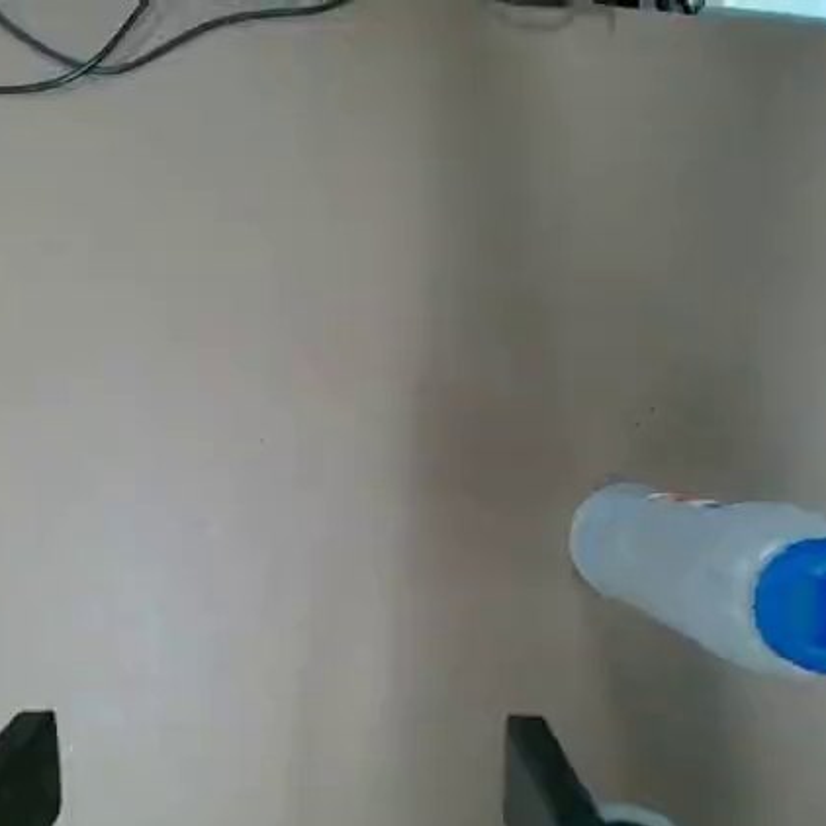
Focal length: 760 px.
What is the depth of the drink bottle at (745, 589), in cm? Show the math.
Physical size: about 8.7 cm
Opposite edges: (718, 655), (782, 503)
Size in the image = sqrt((782 - 718)^2 + (655 - 503)^2) = 165 px
Distance from the camera = focal length * physical size / size in the image = 760 * 8.7 / 165 = 40.1 cm
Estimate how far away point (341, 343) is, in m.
0.576
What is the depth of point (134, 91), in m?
0.565
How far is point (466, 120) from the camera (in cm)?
56.9
